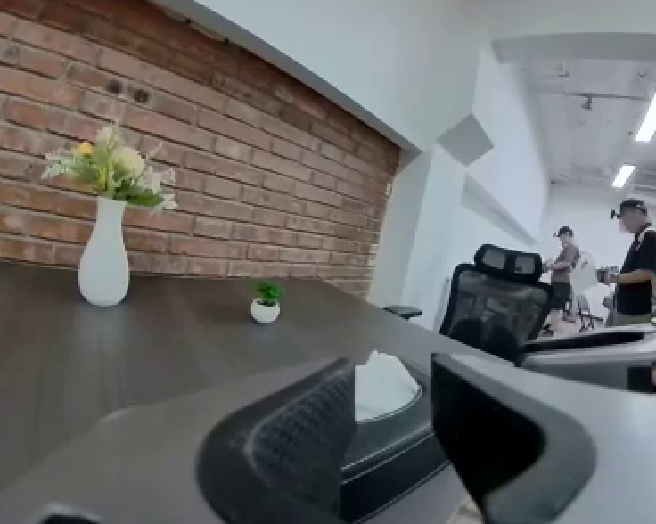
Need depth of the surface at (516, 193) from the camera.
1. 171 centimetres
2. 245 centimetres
2

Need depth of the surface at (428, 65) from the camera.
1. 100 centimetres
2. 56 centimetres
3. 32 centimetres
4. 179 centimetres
1

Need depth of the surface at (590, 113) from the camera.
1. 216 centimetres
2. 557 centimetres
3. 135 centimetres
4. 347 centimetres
1

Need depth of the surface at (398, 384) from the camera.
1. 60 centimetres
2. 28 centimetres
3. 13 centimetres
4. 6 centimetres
2

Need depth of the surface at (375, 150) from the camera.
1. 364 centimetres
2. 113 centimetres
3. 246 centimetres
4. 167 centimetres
2

